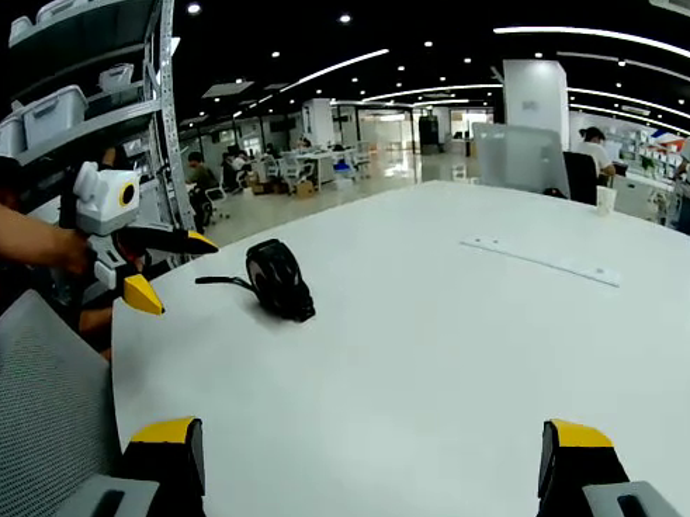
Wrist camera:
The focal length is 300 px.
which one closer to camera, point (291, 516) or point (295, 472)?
Point (291, 516).
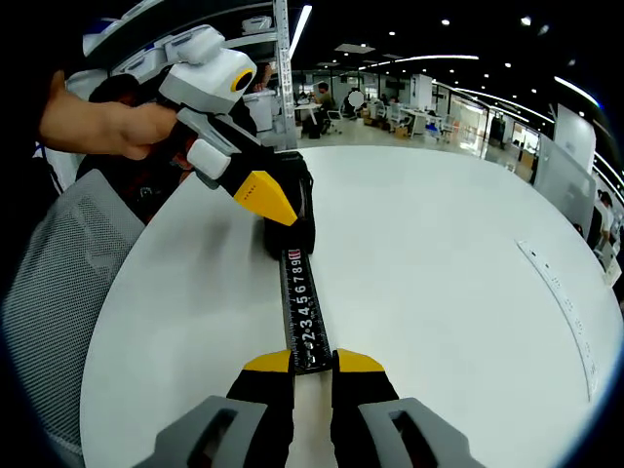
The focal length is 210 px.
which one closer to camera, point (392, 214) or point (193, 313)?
Point (193, 313).
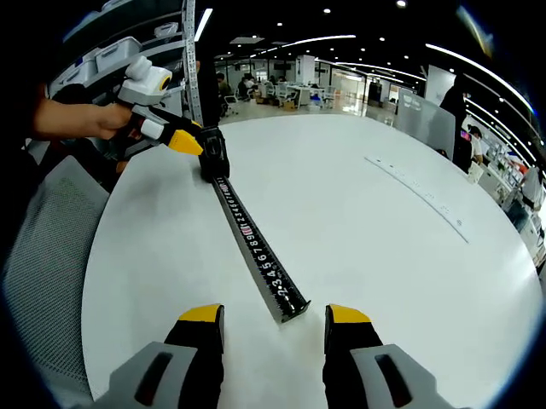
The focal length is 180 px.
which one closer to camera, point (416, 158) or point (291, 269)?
Point (291, 269).
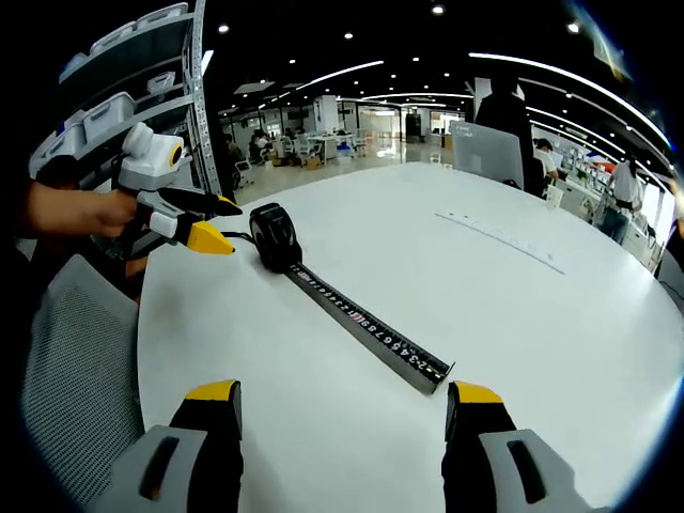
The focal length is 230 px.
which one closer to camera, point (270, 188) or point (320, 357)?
Point (320, 357).
